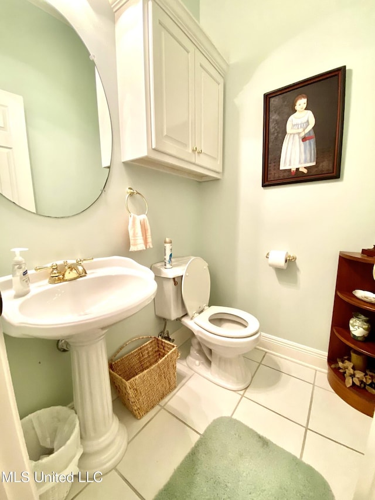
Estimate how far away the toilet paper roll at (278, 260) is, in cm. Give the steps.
Opposite edges: (267, 259), (286, 259)
Real size ≈ 14.0 cm
Size in pixels = 286 - 267 = 19 px
Focal length ≈ 200 px
Depth = focal length * real size / size in pixels = 200 * 14.0 / 19 = 147.4 cm
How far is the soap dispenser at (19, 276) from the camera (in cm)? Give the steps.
Opposite edges: (18, 247), (22, 297)
Real size ≈ 18.4 cm
Size in pixels = sqrt((22 - 18)^2 + (297 - 247)^2) = 50 px
Depth = focal length * real size / size in pixels = 200 * 18.4 / 50 = 73.6 cm
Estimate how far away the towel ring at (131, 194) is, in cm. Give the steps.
Opposite edges: (129, 187), (129, 214)
Real size ≈ 16.4 cm
Size in pixels = 214 - 187 = 27 px
Depth = focal length * real size / size in pixels = 200 * 16.4 / 27 = 121.5 cm
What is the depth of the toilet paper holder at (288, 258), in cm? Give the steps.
Opposite edges: (265, 254), (296, 257)
Real size ≈ 22.5 cm
Size in pixels = sqrt((296 - 265)^2 + (257 - 254)^2) = 31 px
Depth = focal length * real size / size in pixels = 200 * 22.5 / 31 = 145.2 cm
